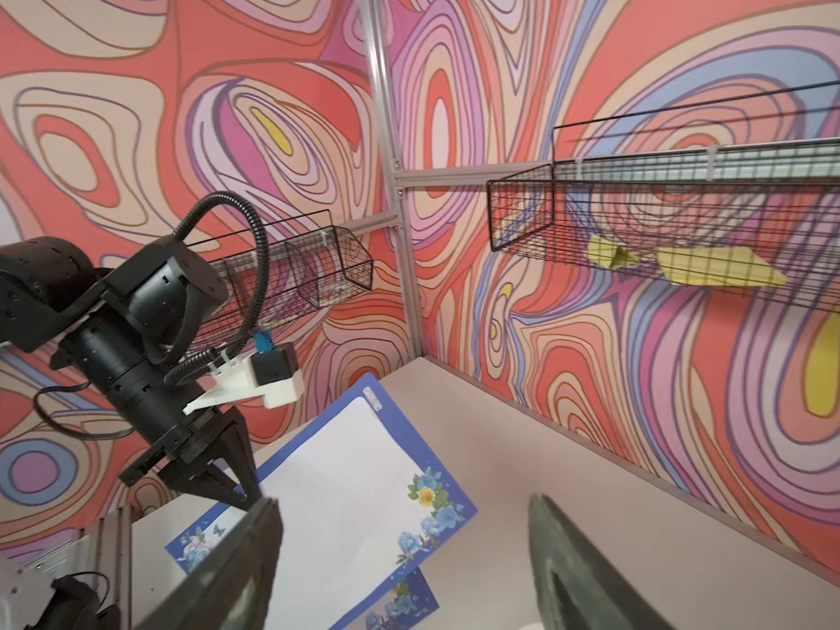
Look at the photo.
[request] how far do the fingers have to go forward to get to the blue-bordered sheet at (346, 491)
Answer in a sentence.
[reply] The gripper's remaining advance to be level with the blue-bordered sheet at (346, 491) is 16.8 cm.
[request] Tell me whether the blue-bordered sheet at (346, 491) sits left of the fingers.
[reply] Yes
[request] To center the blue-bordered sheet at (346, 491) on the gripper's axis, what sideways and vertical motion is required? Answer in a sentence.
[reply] The sideways and vertical offset from the gripper's axis to the blue-bordered sheet at (346, 491) is 6.0 cm to the left and 20.3 cm down.
